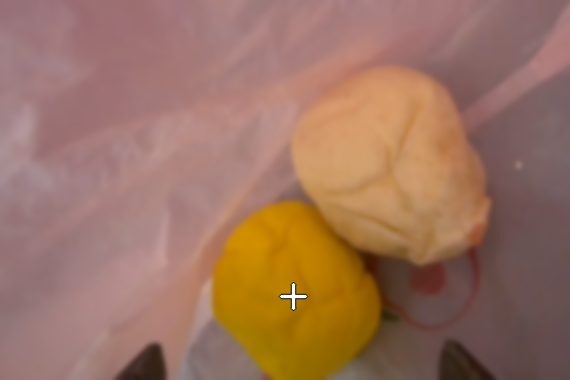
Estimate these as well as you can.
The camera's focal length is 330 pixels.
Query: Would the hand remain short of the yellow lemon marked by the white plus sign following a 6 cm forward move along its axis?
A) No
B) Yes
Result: A
